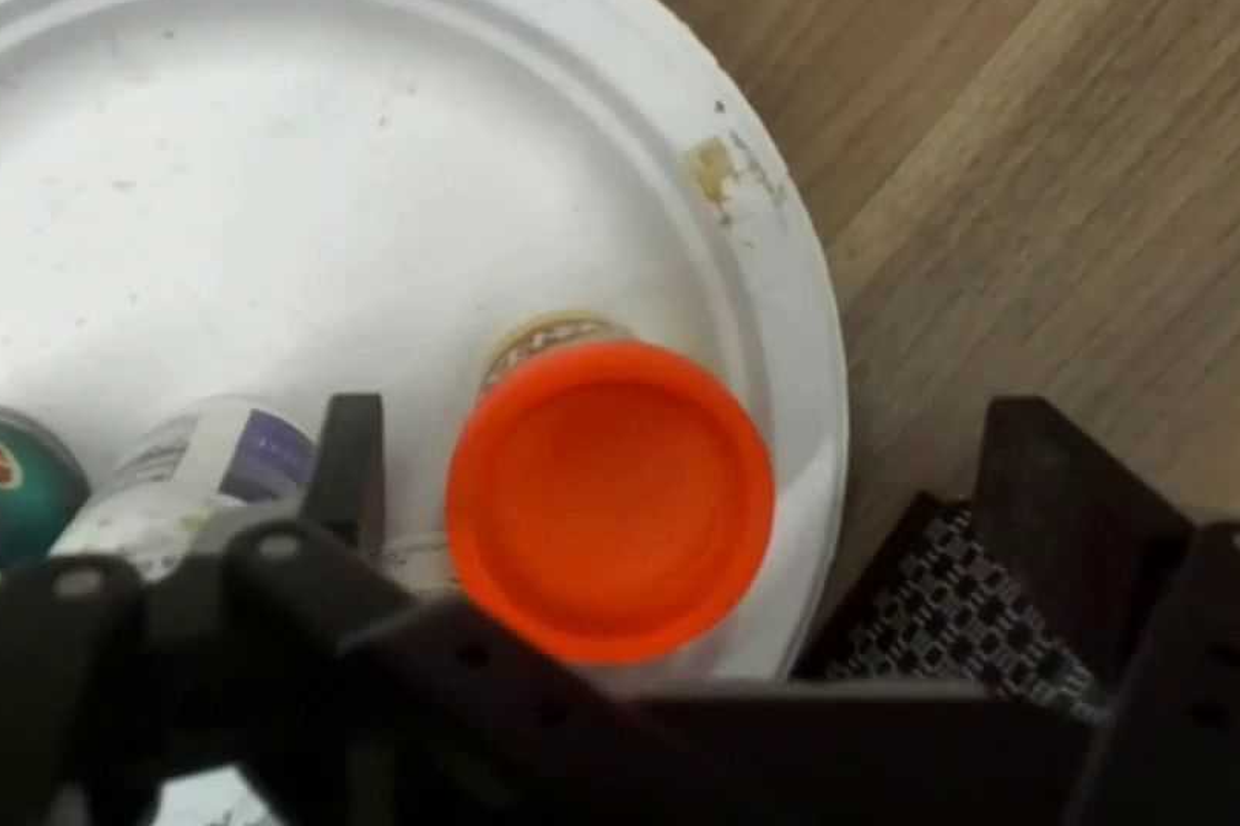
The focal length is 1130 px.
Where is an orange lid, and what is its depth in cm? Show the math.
Position in the image: (608, 478)
Edges: (447, 502), (772, 502)
Apparent size = 772 - 447 = 325 px
True size ~ 4.9 cm
Depth = focal length * true size / apparent size = 1130 * 4.9 / 325 = 17.0 cm
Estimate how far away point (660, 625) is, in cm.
17.4
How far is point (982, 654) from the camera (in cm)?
18.8
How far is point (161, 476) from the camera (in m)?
0.17
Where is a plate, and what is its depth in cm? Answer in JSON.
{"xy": [240, 122], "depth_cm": 20.9}
